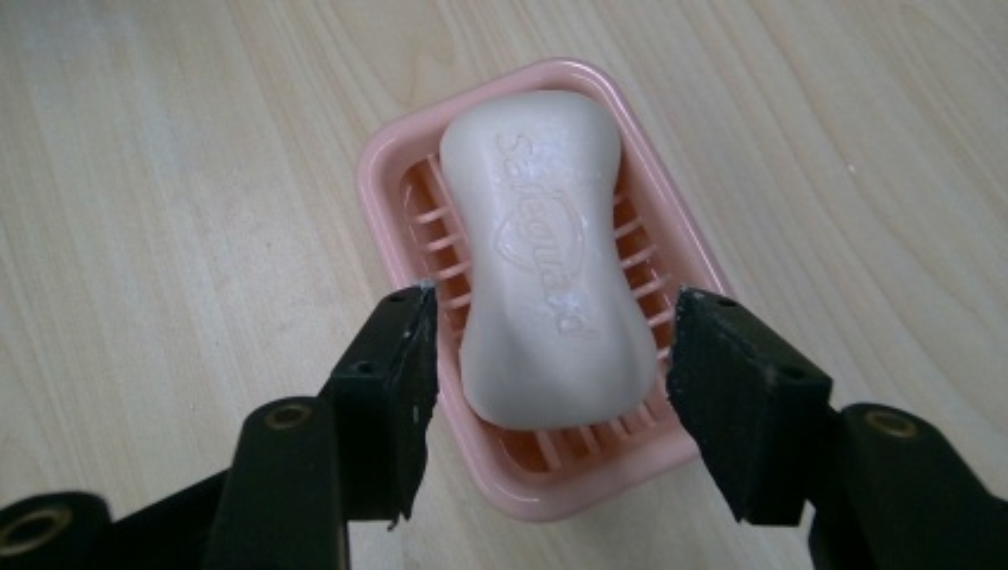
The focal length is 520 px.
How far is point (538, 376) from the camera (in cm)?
12.5
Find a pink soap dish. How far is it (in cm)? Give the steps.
Location: (547, 473)
Edge pixels: (466, 91), (643, 481)
Size in the image = √((643 − 466)² + (481 − 91)²) = 428 px
Actual size ≈ 12.1 cm
Depth = focal length × actual size ÷ size in the image = 520 × 12.1 ÷ 428 = 14.7 cm
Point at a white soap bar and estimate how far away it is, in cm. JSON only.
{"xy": [557, 343], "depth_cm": 12.4}
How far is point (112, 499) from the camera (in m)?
0.167
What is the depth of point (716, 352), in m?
0.079
